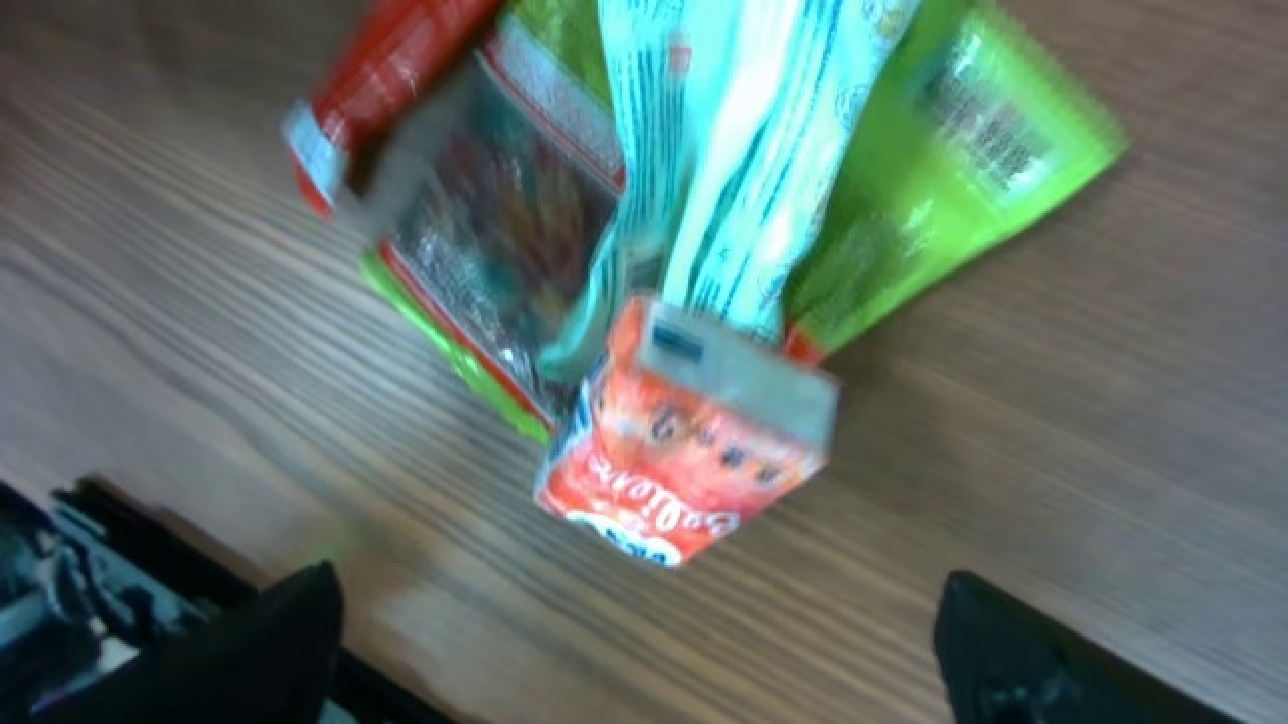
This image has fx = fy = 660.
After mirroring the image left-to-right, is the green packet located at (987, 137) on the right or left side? Left
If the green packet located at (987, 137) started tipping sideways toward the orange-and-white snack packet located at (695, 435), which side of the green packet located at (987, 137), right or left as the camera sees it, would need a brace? Left
